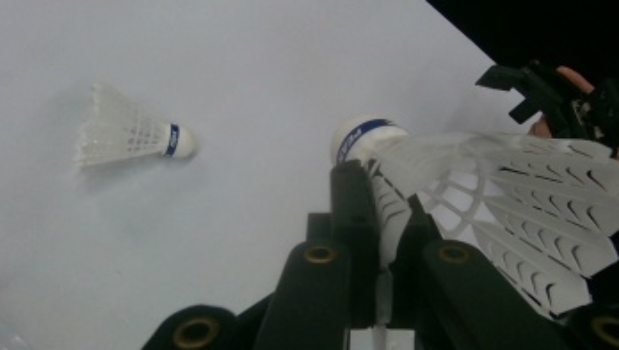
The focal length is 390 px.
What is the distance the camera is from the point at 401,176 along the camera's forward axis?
0.102 metres

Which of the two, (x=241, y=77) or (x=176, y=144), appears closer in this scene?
(x=176, y=144)

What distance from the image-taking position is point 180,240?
0.966 feet

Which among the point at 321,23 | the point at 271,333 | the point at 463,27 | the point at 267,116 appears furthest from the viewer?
the point at 463,27

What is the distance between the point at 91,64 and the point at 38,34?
45 millimetres

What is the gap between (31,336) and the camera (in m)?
0.244

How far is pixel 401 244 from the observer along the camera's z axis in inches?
3.14

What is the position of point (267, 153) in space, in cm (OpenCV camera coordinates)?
(-3.7, -1.9, 34.8)

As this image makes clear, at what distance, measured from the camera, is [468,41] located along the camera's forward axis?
51.8cm

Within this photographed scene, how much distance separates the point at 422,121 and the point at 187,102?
25.1 cm

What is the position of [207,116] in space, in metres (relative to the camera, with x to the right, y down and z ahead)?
(-0.089, -0.051, 0.341)

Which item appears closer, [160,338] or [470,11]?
[160,338]

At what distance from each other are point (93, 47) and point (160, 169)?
0.123m

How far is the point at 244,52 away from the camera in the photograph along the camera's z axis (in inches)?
15.01

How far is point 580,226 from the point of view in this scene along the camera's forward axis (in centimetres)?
11.6

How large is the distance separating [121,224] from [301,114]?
7.24 inches

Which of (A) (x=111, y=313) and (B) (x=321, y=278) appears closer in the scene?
(B) (x=321, y=278)

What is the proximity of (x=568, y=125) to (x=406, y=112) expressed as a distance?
0.157 meters

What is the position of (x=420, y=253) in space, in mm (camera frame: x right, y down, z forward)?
(21, 15, 73)

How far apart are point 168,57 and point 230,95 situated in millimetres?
63

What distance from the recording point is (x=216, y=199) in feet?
1.038

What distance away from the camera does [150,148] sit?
29.0cm

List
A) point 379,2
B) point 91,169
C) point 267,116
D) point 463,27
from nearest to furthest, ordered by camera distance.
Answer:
point 91,169 → point 267,116 → point 379,2 → point 463,27
